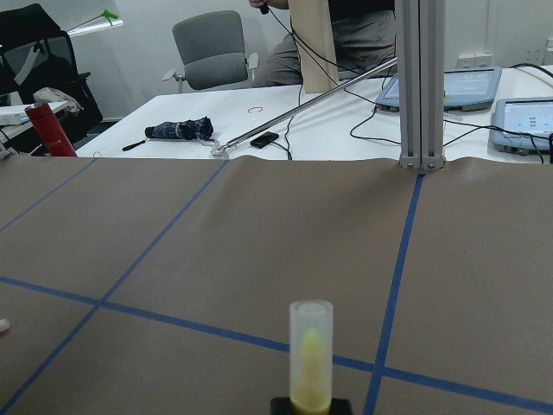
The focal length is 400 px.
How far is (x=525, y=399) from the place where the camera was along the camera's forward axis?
0.35m

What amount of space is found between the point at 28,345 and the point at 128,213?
29.2cm

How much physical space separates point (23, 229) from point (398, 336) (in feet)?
2.49

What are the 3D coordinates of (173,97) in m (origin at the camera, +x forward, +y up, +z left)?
(1.664, 0.454, 0.432)

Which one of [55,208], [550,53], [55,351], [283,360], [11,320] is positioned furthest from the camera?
[550,53]

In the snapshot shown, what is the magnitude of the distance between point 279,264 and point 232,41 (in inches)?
86.82

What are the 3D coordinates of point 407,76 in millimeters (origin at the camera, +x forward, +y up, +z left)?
(581, 189, -190)

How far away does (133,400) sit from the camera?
44.1 centimetres

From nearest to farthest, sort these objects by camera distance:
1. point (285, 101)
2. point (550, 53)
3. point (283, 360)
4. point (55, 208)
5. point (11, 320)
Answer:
point (283, 360) → point (11, 320) → point (55, 208) → point (285, 101) → point (550, 53)

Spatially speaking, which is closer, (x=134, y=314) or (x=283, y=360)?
(x=283, y=360)

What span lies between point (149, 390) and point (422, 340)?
1.002ft

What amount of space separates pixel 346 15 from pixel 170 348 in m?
1.43

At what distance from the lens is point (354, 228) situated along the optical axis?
1.930 ft

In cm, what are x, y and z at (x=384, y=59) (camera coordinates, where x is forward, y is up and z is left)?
(144.3, 53.2, -39.1)

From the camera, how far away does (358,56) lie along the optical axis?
4.925 ft

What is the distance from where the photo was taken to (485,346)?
0.40 metres

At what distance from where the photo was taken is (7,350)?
545 mm

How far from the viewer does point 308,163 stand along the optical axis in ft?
2.52

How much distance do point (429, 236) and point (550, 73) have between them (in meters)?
0.83

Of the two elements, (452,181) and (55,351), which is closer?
(55,351)

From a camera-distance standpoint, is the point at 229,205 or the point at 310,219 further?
the point at 229,205

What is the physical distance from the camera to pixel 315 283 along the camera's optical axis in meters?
0.52

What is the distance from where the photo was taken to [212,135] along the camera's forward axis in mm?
1247
